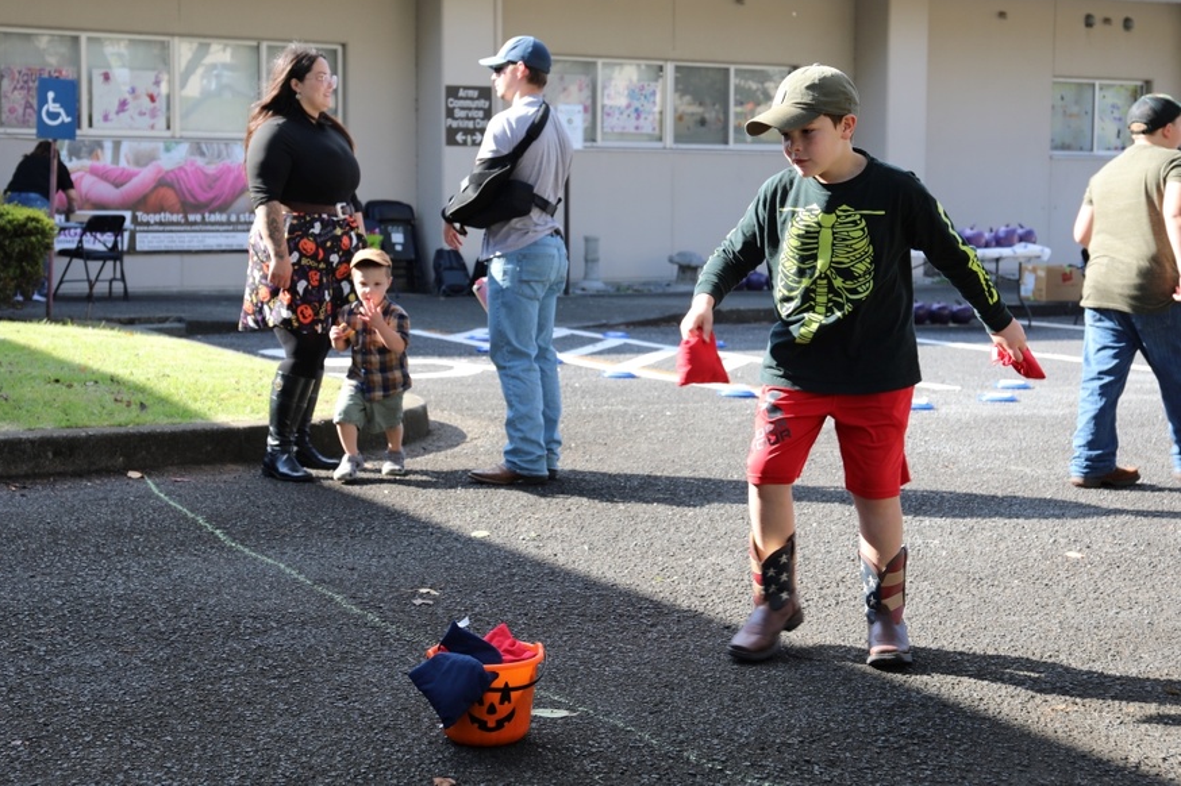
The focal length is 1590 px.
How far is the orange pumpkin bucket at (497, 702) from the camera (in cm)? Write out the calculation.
Edges: (541, 643), (473, 746)
Real size ≈ 31.3 cm
Size in the image = sqrt((541 - 473)^2 + (746 - 643)^2) = 123 px
Distance = focal length * real size / size in the image = 1590 * 31.3 / 123 = 404.6 cm
